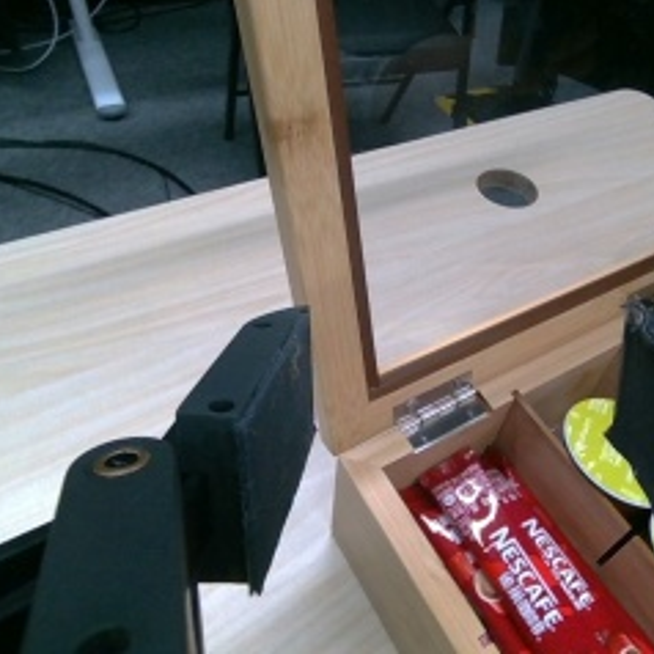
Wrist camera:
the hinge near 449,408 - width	19 millimetres
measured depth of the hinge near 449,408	244 millimetres
